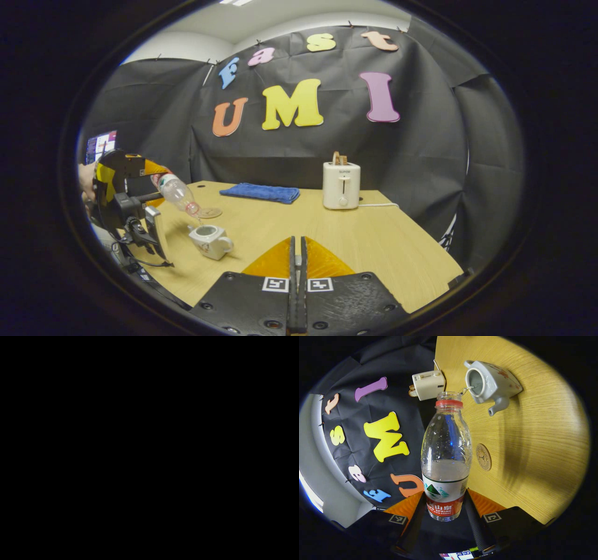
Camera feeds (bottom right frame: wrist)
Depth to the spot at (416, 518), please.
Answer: 7.4 cm
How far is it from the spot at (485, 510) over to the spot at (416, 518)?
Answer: 7.4 cm
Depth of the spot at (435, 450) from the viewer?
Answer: 9.5 cm
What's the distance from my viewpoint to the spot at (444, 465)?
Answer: 9.5 cm
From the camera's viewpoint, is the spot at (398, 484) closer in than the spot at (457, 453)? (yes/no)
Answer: no
